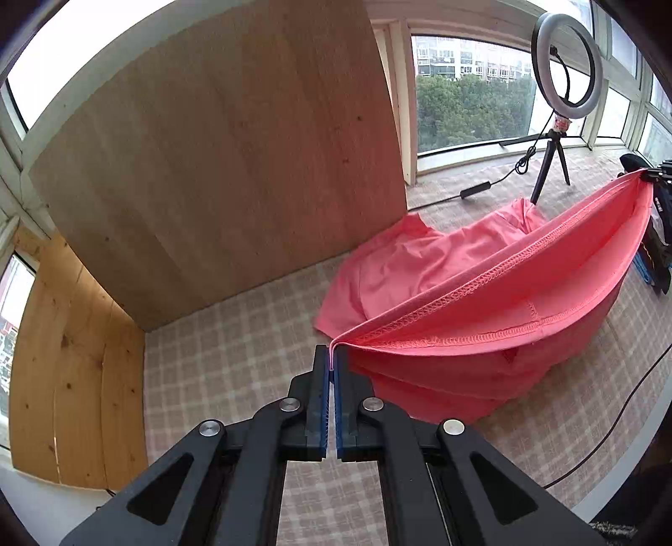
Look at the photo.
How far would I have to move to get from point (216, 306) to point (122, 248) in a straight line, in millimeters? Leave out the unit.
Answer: 196
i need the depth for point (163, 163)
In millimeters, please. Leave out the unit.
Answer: 234
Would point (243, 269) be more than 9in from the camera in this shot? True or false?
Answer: True
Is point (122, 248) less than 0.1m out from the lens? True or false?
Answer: False
